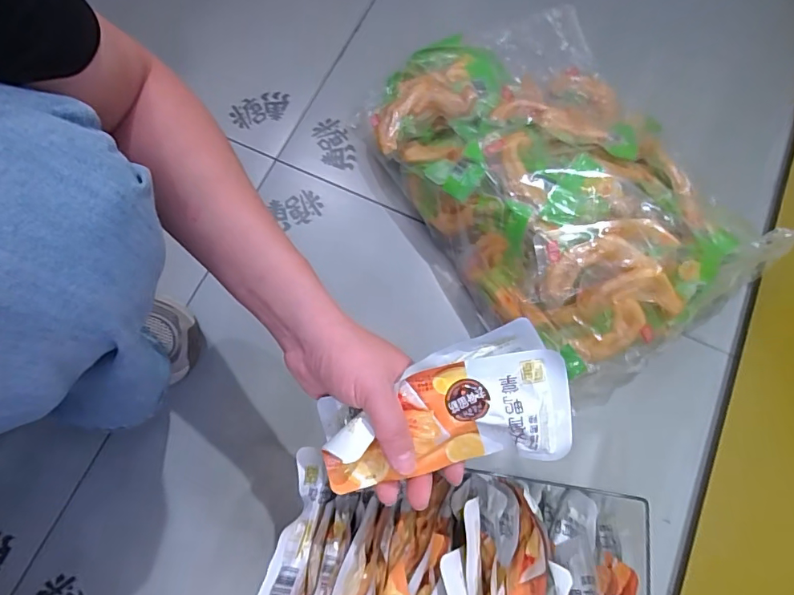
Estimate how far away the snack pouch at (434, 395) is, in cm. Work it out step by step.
Edge pixels: (322, 449), (571, 409)
Physical span ~ 16.6 cm
Apparent span = sqrt((571 - 322)**2 + (449 - 409)**2) = 252 px
Focal length ~ 480 px
Depth = focal length * physical span / apparent span = 480 * 16.6 / 252 = 31.6 cm
